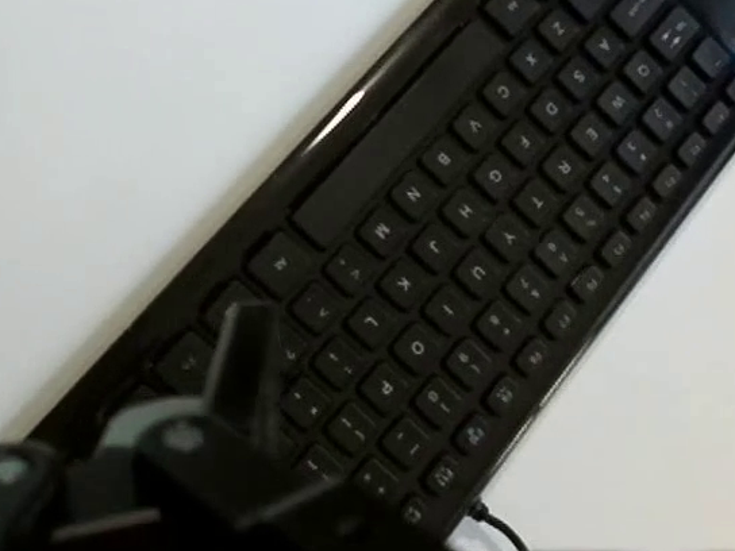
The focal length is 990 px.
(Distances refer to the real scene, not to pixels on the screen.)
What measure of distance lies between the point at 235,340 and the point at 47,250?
220 mm

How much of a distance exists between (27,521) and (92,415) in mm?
240

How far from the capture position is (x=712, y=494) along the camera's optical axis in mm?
433

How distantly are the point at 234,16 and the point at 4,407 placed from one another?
0.16 metres

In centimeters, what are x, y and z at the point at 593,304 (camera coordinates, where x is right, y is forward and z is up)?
(8.9, 39.2, -1.1)

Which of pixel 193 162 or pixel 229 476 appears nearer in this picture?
pixel 229 476

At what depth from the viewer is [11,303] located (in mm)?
337

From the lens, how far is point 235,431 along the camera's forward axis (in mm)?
124

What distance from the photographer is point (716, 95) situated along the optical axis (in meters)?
0.42

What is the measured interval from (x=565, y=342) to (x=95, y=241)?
0.595ft

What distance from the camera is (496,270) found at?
1.238 ft

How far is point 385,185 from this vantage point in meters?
0.37

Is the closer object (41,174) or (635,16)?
(41,174)

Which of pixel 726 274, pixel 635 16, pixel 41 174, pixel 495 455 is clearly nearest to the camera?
pixel 41 174

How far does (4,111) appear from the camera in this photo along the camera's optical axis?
1.111 feet

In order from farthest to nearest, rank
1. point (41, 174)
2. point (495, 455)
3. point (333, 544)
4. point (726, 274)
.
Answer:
point (726, 274) → point (495, 455) → point (41, 174) → point (333, 544)

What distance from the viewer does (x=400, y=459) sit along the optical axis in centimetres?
35.9

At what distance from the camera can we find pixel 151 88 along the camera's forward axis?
14.02 inches

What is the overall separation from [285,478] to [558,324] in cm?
29.0

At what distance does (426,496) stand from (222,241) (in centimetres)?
11.9

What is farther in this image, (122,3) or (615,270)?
(615,270)

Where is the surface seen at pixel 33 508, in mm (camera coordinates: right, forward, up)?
(-34, 101, -24)

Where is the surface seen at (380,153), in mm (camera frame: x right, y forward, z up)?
(5, 368, 46)
